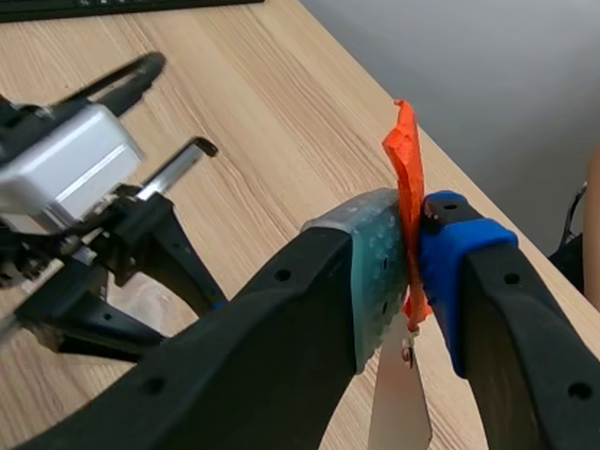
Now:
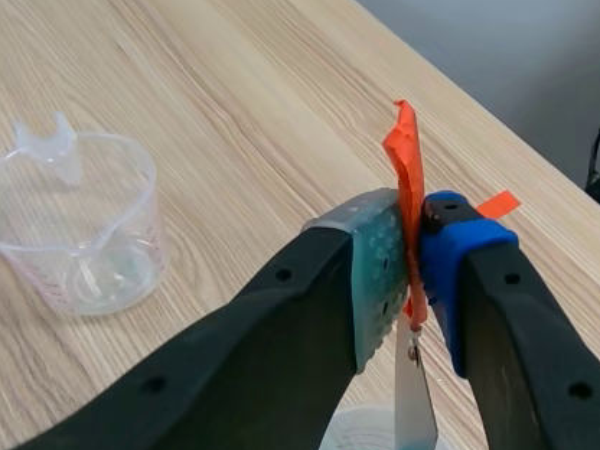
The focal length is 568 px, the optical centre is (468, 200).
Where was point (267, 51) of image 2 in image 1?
[277, 111]
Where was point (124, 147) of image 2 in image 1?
hidden
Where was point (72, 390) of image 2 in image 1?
hidden
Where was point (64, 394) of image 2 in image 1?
hidden
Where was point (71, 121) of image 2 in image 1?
hidden
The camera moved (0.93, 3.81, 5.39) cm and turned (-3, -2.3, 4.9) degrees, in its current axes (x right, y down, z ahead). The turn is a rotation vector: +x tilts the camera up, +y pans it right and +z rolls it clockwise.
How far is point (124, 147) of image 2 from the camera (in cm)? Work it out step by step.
In image 1: hidden, so can't triangulate
Depth by eye ≈ 34.6 cm
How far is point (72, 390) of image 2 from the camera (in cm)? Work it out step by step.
In image 1: hidden, so can't triangulate
Depth by eye ≈ 32.7 cm
